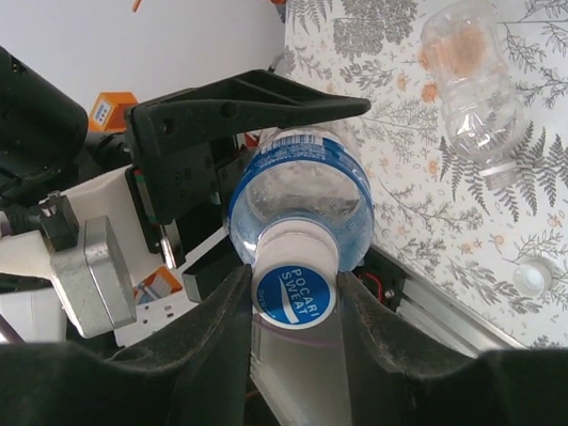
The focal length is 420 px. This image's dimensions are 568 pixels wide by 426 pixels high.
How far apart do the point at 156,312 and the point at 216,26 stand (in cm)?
47.6

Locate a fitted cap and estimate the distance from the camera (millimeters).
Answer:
(294, 290), 139 millimeters

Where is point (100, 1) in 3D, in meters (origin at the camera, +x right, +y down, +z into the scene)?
(-0.261, -0.302, 0.612)

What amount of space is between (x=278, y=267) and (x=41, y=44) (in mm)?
620

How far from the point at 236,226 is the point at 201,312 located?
0.286 ft

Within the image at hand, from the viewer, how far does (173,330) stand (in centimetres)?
8.9

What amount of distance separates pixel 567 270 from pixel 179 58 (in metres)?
0.618

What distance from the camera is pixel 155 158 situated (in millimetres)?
209

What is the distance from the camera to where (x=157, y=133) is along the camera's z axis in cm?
19.3

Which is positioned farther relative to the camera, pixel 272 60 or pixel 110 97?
pixel 272 60

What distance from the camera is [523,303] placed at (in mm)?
390

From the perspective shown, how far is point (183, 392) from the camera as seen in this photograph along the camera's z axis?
63 mm

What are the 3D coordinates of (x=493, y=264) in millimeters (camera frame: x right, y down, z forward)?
(212, 52, 413)

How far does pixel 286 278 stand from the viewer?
13.7 centimetres

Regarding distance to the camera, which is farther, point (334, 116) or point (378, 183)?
point (378, 183)

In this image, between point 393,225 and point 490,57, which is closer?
point 490,57

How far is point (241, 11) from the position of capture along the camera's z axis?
718 millimetres

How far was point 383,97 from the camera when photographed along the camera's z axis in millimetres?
518

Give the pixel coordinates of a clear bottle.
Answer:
(477, 84)
